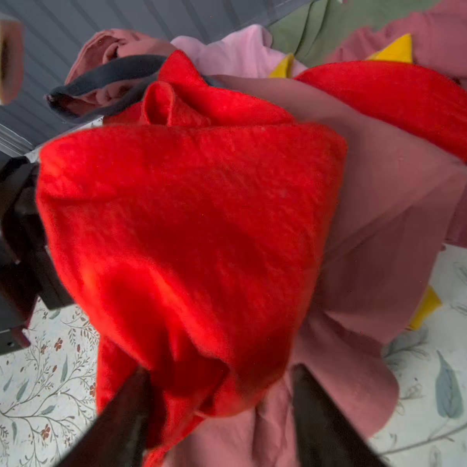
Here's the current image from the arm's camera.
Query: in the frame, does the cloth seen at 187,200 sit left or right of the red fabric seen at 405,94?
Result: left
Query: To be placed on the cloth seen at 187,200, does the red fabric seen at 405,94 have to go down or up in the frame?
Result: down
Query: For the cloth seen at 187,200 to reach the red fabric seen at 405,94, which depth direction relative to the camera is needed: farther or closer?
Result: farther
